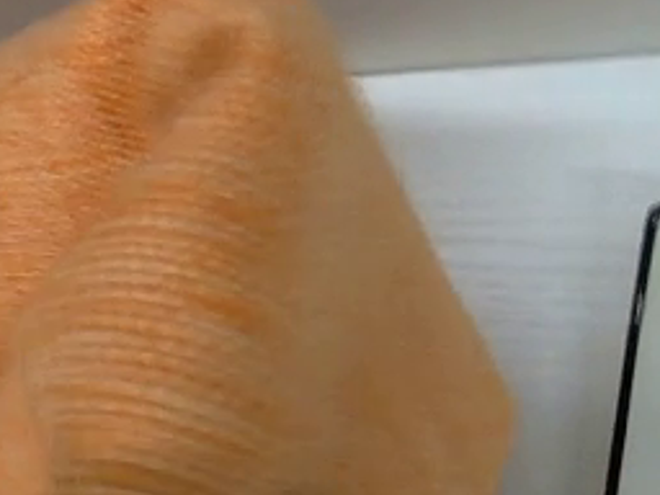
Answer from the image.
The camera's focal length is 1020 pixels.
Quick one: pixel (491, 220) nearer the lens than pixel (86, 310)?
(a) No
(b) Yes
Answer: a
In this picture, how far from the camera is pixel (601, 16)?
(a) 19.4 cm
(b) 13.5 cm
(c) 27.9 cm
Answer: c
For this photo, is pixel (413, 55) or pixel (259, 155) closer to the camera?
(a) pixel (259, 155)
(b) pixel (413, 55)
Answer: a
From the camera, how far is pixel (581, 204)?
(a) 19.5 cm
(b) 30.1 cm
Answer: b
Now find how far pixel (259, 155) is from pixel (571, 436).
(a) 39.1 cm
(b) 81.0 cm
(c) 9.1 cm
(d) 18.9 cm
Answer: d
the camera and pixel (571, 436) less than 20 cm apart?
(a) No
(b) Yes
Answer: a
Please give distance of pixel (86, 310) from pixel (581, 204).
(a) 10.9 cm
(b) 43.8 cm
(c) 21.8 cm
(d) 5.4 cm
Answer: c
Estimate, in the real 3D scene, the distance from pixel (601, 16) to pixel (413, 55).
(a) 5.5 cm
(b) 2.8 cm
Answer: a
